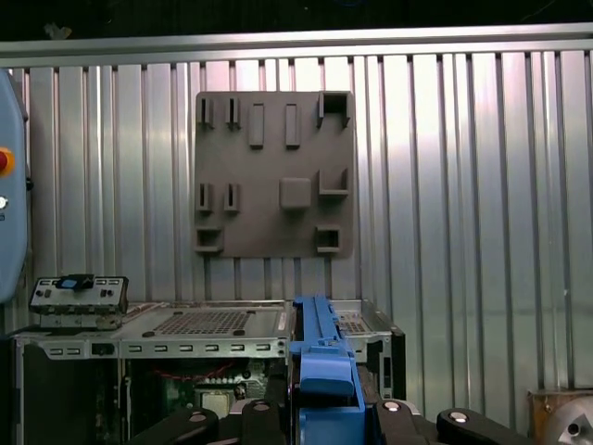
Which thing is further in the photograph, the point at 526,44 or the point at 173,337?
the point at 526,44

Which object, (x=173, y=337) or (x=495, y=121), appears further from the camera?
(x=495, y=121)

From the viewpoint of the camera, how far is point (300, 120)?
474 millimetres

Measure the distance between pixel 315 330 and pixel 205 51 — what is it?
0.443 metres

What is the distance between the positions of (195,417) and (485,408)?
1.674 ft

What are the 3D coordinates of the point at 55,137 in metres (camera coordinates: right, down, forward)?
(-0.325, -0.120, 0.487)

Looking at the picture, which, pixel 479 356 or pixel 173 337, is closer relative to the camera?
pixel 173 337

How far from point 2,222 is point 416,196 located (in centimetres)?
52.1

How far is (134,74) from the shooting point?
488 millimetres

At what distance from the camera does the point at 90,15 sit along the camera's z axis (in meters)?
1.309

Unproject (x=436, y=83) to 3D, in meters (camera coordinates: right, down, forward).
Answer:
(0.188, -0.193, 0.490)

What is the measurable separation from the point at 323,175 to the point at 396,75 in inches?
6.65

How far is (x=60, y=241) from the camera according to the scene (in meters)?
0.485

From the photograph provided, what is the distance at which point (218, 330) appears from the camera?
0.337 meters

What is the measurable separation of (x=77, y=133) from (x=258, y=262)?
29.9cm

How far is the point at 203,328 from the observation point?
1.135ft

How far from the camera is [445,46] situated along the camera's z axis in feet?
1.602

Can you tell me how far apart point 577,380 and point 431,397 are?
0.196 metres

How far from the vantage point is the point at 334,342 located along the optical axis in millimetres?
153

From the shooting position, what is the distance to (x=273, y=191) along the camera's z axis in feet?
1.555

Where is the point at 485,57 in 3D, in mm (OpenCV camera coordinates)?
(254, -229, 489)
